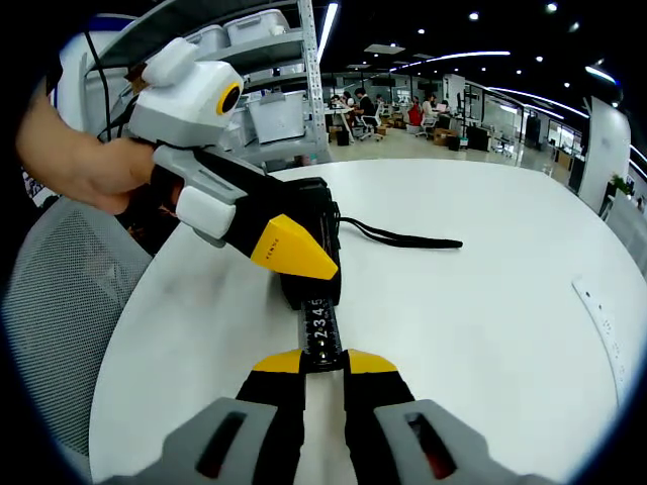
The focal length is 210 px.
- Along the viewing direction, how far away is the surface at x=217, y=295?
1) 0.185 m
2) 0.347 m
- 1
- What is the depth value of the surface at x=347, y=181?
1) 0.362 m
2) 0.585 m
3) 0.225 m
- 1
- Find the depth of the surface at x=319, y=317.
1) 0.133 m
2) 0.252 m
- 1
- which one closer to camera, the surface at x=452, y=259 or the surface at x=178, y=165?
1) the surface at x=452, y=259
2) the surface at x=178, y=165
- 2
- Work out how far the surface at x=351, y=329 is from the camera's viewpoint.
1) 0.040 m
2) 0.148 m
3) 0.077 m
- 2
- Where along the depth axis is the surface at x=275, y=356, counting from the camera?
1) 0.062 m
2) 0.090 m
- 2
